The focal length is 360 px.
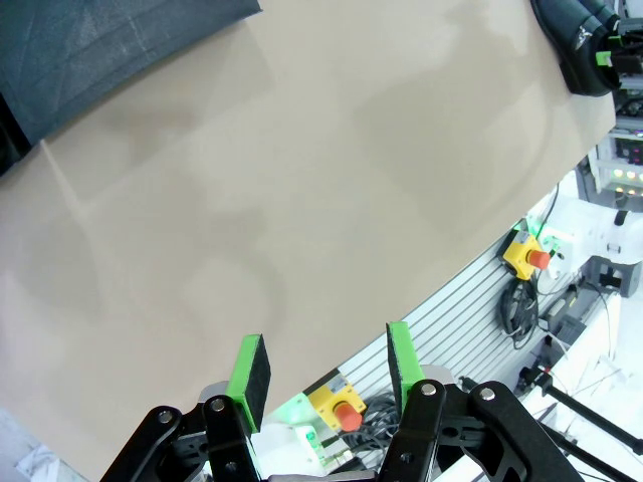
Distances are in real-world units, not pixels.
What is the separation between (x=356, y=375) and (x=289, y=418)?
0.146 metres

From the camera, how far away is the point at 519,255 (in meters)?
0.674

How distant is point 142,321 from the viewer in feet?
1.101

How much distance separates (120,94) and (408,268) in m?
0.380

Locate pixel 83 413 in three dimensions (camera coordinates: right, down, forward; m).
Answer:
(-0.278, 0.192, 0.327)

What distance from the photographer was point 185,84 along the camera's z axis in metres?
0.297

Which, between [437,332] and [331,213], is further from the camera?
[437,332]

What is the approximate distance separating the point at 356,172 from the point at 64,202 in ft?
0.987

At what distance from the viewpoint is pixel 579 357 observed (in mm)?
842

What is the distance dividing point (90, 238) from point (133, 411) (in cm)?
20.5

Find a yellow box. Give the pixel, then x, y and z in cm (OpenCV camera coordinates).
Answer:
[528, 257], at (42.3, 2.0, 67.2)

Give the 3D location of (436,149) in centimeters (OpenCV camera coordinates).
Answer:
(13.9, -12.2, 42.5)

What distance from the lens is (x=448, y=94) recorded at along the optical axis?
414 mm

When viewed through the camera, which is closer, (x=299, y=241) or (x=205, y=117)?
(x=205, y=117)

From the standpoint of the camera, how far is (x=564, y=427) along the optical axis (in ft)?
2.863

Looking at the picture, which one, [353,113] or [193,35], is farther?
[353,113]

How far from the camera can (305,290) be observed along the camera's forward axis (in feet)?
1.319

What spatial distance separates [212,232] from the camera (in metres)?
0.344
